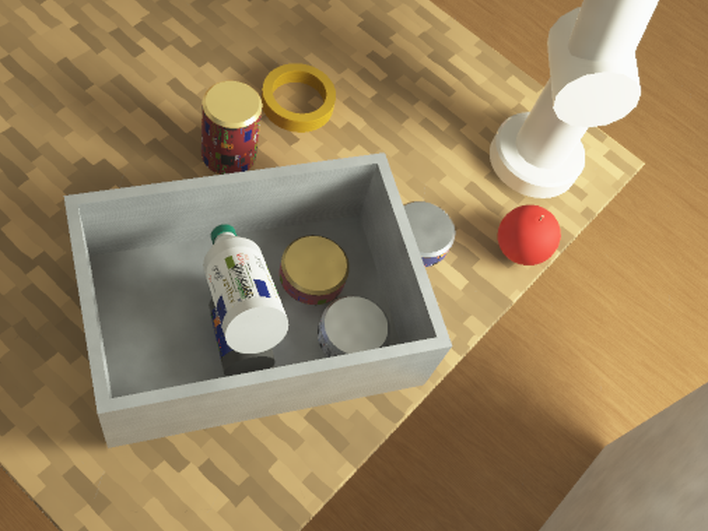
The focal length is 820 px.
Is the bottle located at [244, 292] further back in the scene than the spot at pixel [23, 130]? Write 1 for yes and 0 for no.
0

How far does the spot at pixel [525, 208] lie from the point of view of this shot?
Approximately 107.4 cm

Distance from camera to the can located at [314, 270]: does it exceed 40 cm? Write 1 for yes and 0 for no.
1

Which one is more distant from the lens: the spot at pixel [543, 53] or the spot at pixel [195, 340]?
The spot at pixel [543, 53]

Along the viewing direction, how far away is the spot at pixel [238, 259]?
Approximately 88.4 cm

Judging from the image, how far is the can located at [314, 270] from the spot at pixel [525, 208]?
Approximately 28.6 cm

